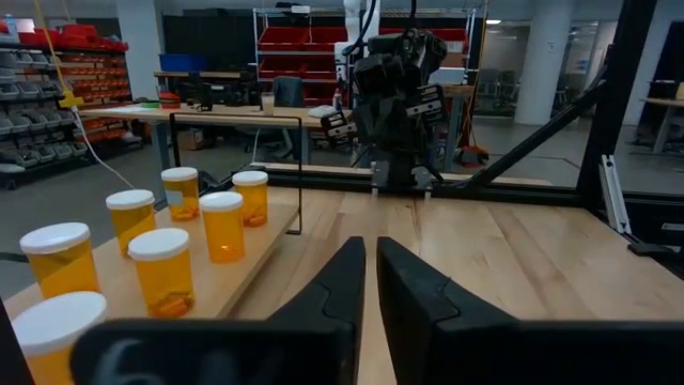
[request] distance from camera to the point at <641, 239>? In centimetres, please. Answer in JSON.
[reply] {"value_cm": 66.4}
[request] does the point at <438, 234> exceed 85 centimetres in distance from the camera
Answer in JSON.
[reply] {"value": false}
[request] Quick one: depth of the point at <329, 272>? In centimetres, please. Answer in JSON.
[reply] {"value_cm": 7.9}
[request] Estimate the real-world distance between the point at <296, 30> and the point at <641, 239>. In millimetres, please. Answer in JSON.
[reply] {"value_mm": 3904}
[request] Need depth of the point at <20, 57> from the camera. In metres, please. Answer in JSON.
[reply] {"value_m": 3.176}
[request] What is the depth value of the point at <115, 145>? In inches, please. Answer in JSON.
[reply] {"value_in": 155.5}
